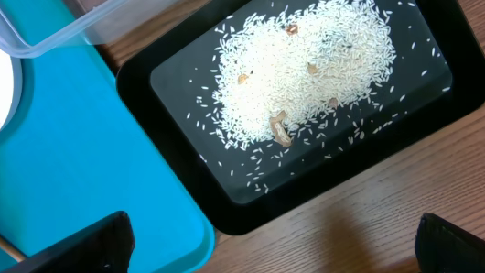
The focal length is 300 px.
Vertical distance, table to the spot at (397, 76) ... 0 millimetres
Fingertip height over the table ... 203 millimetres
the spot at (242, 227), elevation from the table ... 31 millimetres
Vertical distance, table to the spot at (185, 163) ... 18 millimetres
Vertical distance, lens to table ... 287 millimetres
